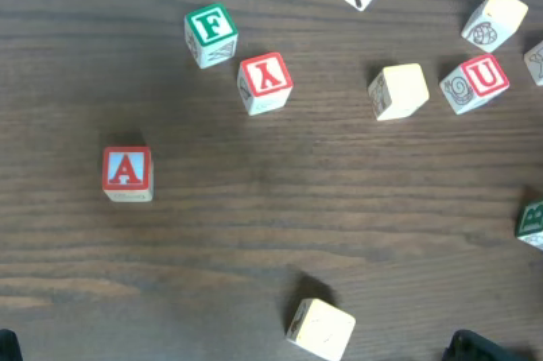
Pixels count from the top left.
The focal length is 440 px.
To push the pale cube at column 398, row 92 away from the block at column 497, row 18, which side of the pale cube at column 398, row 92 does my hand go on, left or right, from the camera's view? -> right
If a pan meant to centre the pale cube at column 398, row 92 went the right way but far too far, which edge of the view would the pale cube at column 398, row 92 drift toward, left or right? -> left
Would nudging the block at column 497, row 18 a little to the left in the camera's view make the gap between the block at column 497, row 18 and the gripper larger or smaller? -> smaller
